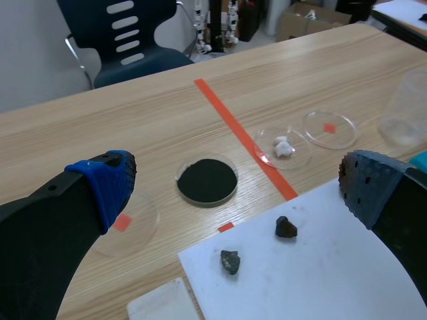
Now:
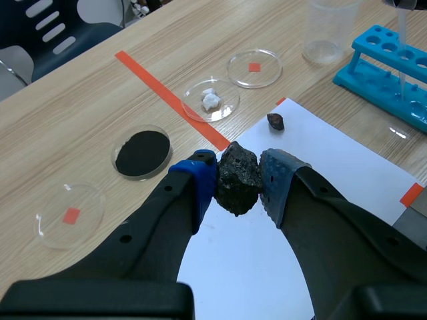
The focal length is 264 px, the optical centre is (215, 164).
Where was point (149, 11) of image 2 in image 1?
[212, 49]
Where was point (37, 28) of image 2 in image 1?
[116, 39]
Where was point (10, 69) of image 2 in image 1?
[82, 66]
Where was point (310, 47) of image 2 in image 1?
[390, 124]
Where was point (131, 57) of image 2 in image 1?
[209, 87]
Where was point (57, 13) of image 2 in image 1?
[137, 31]
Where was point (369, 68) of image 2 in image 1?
out of view
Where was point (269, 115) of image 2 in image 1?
hidden
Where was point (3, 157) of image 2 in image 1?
[67, 145]
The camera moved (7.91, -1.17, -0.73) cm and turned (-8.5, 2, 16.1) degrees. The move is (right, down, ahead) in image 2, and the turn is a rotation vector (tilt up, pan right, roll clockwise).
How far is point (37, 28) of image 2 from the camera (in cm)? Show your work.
Match in image 1: (116, 39)
Lens distortion: small
With the camera's turn undone = (116, 39) rotated by (8.5, -2, -16.1) degrees = (57, 23)
Parallax in x = 57 − 37 = 20 px
Pixels from centre = 57 − 215 = -158 px
Depth = (focal length × move right − pixels from centre × move ahead) / parallax = (264 × 7.91 − (-158) × (-0.73)) / 20 = (2088.24 − 115.34) / 20 = 1972.9 / 20 = 98.6 cm
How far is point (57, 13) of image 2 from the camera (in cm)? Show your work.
Match in image 1: (137, 31)
Lens distortion: small
With the camera's turn undone = (137, 31) rotated by (8.5, -2, -16.1) degrees = (77, 8)
Parallax in x = 77 − 57 = 20 px
Pixels from centre = 77 − 215 = -138 px
Depth = (focal length × move right − pixels from centre × move ahead) / parallax = (264 × 7.91 − (-138) × (-0.73)) / 20 = (2088.24 − 100.74) / 20 = 1987.5 / 20 = 99.4 cm
